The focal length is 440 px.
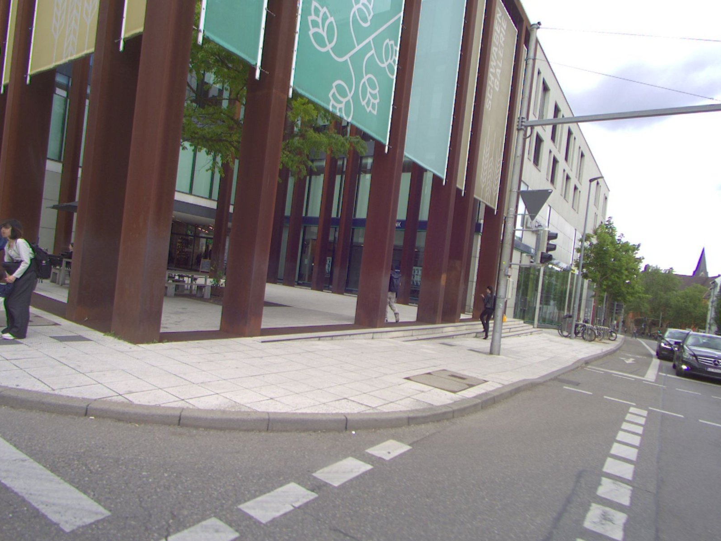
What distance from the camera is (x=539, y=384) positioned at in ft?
27.3

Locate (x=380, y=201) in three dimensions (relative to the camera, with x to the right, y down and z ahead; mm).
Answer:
(541, -1769, 11862)

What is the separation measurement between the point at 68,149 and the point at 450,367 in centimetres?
1929

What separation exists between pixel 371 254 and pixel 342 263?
14026 millimetres

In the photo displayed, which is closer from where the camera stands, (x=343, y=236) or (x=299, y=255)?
(x=343, y=236)

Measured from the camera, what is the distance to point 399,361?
7923mm

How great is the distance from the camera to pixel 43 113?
34.1 feet

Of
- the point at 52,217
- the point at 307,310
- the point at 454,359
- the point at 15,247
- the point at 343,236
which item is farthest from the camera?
the point at 343,236

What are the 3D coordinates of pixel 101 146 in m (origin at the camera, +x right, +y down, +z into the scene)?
(-4.40, -2.03, 7.70)

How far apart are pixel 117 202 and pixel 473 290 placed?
1825 cm

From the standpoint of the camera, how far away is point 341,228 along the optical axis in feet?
84.5

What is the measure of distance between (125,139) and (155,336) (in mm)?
3659

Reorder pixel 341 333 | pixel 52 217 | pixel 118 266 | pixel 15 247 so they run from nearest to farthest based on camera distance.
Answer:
pixel 15 247 → pixel 118 266 → pixel 341 333 → pixel 52 217

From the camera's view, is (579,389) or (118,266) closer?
(118,266)

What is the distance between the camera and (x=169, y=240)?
6716 millimetres

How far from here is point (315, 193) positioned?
30.7 metres

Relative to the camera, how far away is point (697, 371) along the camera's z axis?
1311 cm

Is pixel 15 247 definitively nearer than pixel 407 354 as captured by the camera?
Yes

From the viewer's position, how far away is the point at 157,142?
6.44 m

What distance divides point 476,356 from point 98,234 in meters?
8.25

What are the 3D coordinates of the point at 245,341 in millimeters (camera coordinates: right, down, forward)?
(-1988, 1173, 7693)

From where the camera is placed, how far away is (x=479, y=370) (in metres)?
8.30

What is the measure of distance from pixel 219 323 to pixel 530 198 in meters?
7.93
